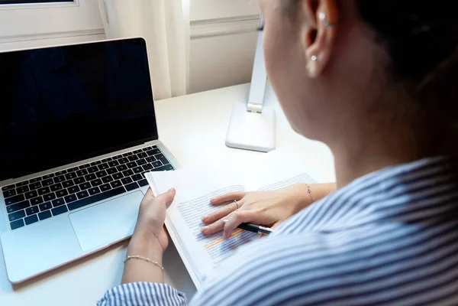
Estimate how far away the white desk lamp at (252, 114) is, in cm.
87.5
